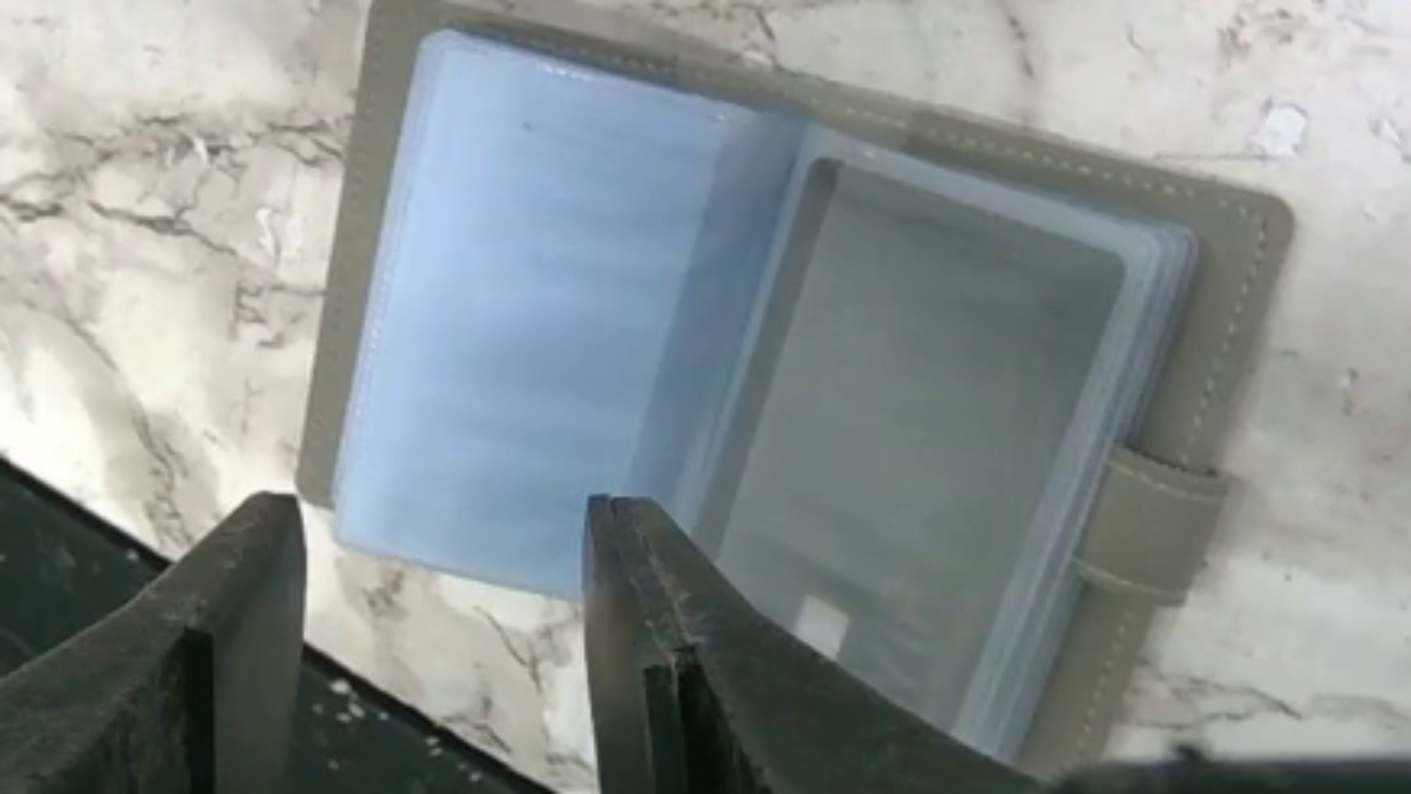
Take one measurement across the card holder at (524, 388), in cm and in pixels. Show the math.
True size ≈ 17.2 cm
Opposite edges: (333, 255), (1222, 501)
Apparent size = √((1222 − 333)² + (501 − 255)²) = 922 px
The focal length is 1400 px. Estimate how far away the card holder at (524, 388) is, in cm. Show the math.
Depth = focal length × true size ÷ apparent size = 1400 × 17.2 ÷ 922 = 26.1 cm
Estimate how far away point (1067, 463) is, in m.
0.208
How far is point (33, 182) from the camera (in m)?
0.348
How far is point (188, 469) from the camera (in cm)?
33.2
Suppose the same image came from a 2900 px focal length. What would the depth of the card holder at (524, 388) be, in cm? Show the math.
Depth = focal length × true size ÷ apparent size = 2900 × 17.2 ÷ 922 = 54.1 cm
